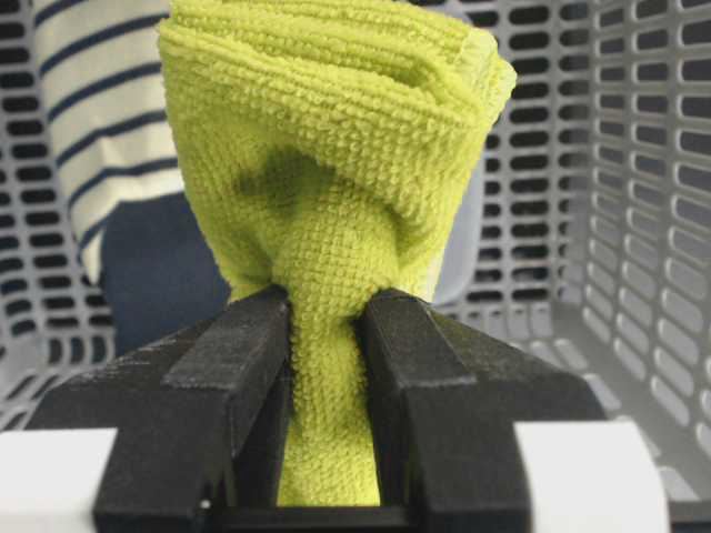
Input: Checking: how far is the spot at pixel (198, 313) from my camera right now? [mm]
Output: 338
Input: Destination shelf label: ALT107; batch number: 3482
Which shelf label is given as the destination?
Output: ALT107
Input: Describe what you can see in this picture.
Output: Your two black gripper fingers are pinching a fuzzy yellow-green cloth above a grey slotted plastic basket, which also holds a cream and navy striped item and something pale and translucent.
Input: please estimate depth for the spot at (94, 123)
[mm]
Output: 292
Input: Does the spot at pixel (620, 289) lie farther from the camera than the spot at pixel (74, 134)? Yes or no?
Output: Yes
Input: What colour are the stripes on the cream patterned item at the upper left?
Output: The stripes are dark navy blue.
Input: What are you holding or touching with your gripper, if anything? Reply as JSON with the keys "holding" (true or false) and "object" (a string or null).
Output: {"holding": true, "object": "yellow-green terry cloth"}
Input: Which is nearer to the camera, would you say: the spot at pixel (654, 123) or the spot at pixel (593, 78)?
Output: spot at pixel (654, 123)
